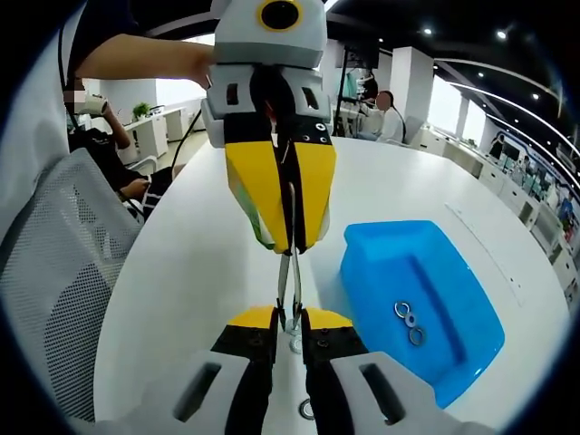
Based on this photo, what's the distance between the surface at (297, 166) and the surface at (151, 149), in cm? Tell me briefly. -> ~346.9 centimetres
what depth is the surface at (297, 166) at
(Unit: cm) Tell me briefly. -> Close to 8.3 centimetres.
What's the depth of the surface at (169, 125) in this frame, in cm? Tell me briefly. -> 293.0 centimetres, roughly.
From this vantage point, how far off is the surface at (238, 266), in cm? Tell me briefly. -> Close to 18.6 centimetres.
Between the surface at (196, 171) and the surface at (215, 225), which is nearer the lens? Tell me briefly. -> The surface at (215, 225).
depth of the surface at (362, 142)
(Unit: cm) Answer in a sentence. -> It's about 63.5 centimetres away.
